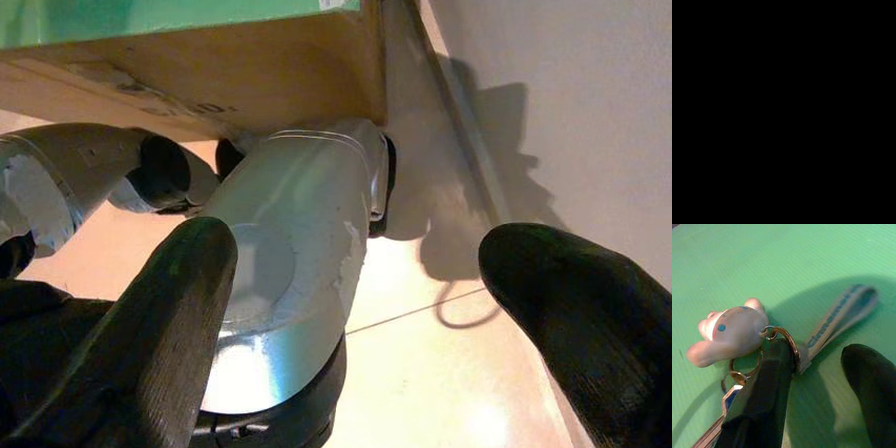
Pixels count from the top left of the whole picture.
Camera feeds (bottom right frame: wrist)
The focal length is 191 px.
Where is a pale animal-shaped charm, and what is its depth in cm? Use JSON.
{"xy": [727, 334], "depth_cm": 9.8}
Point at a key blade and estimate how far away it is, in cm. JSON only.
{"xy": [713, 431], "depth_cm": 10.1}
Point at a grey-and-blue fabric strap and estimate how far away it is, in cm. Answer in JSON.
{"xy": [841, 315], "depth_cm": 10.5}
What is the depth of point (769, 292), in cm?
14.3
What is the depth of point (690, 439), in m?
0.104
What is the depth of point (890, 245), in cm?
13.3
